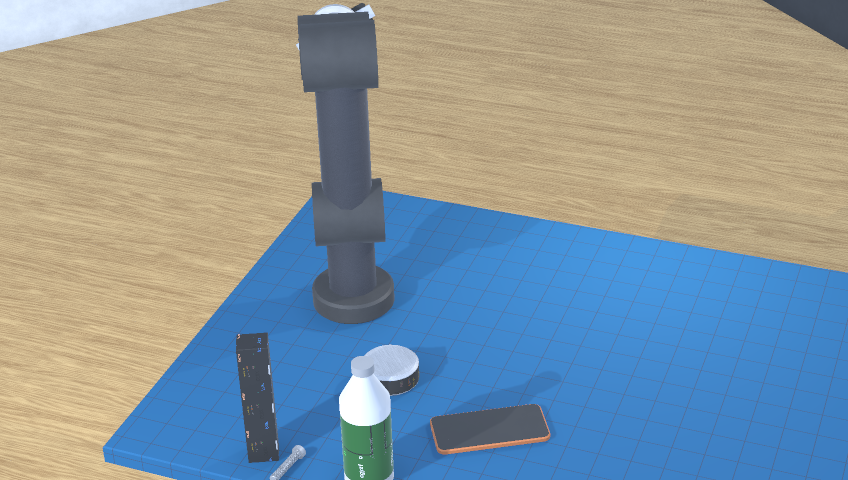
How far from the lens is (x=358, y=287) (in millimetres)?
2433

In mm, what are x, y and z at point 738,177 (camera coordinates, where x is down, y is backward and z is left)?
(-174, -4386, -874)

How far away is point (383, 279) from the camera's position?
8.131 ft

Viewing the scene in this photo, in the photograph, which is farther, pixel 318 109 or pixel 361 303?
pixel 361 303

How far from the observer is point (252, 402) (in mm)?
2116

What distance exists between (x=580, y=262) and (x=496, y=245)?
14.6 cm

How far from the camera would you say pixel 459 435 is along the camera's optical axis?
7.210ft

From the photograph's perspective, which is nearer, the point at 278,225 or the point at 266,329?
the point at 266,329

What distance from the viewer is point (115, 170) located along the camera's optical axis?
4.51m

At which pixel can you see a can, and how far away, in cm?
[395,368], 228.6 cm

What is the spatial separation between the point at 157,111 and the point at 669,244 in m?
2.54

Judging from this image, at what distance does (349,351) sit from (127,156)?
2354 mm

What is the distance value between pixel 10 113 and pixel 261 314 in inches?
102.56

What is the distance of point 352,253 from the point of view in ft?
7.86

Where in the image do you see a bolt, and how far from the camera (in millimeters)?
(289, 462), 2152 millimeters

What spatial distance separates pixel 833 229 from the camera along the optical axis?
13.619 feet

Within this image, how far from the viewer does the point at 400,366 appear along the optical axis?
2289 mm

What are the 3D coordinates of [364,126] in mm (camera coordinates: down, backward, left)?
(-164, -2286, 86)

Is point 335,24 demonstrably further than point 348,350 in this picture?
No
